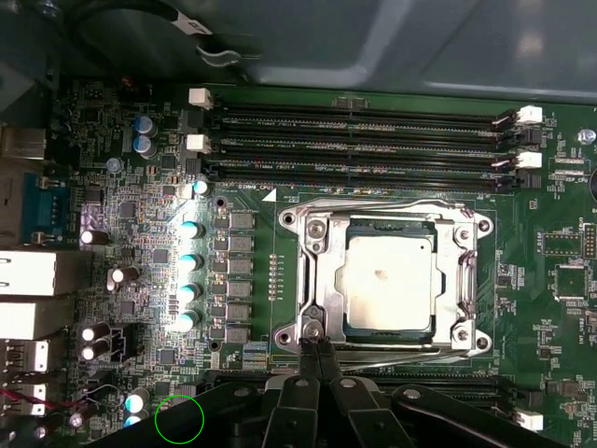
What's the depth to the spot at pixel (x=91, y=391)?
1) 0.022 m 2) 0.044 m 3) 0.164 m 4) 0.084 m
3
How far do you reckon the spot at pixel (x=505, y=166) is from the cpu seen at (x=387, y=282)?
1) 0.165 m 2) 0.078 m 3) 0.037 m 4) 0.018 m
2
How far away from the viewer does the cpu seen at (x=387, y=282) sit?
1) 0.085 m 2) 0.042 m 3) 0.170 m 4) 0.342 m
3
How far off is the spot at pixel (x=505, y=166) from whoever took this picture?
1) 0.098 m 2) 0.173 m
2
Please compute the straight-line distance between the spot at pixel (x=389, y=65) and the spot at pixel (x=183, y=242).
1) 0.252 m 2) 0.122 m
2
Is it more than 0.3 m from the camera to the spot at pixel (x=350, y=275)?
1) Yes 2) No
2
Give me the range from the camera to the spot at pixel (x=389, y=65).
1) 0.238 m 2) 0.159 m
2
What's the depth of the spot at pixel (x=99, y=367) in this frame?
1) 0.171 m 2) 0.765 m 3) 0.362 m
1
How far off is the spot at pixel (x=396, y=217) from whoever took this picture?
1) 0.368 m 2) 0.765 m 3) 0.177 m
3
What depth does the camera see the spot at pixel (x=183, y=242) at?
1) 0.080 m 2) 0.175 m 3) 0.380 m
2
